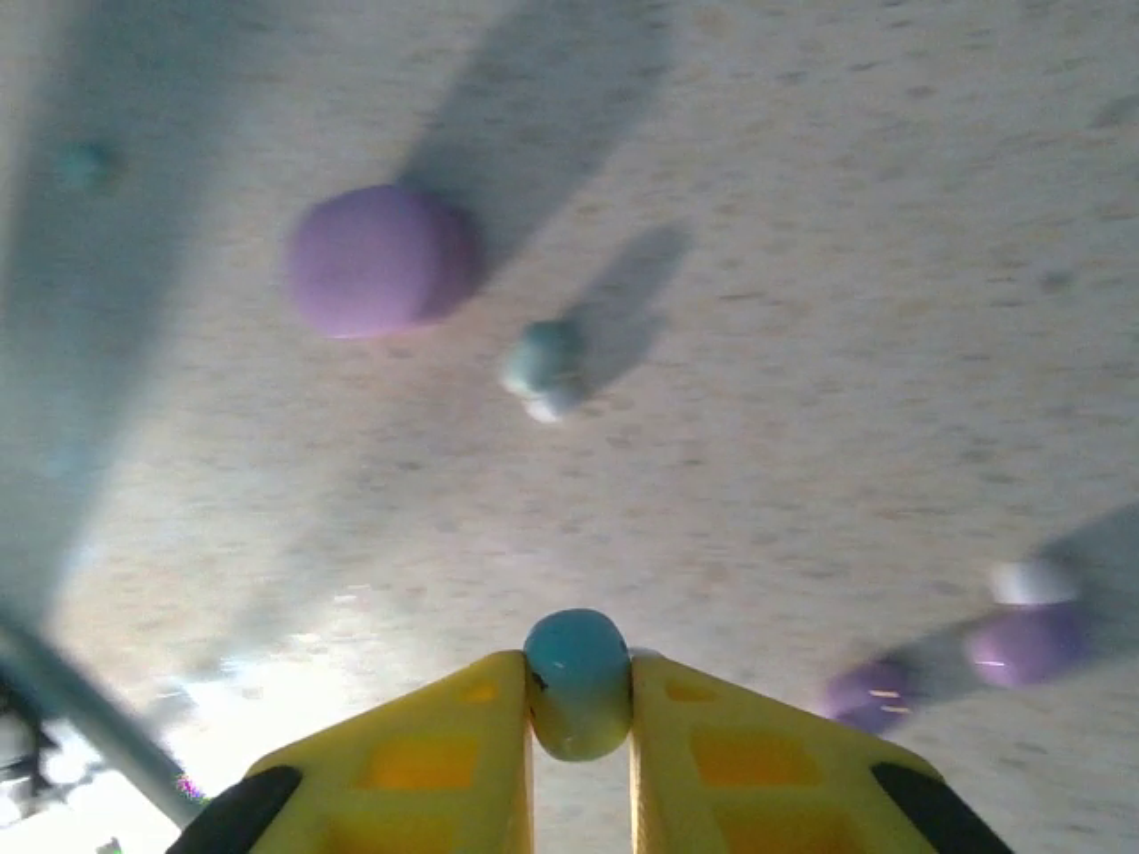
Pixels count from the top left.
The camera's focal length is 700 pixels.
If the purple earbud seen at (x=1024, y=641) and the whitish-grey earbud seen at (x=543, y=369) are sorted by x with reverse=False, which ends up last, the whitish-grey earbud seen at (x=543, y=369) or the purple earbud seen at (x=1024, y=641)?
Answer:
the purple earbud
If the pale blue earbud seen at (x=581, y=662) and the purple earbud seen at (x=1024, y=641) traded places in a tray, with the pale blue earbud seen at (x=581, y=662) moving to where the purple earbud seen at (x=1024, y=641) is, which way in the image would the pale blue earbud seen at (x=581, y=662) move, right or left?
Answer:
right
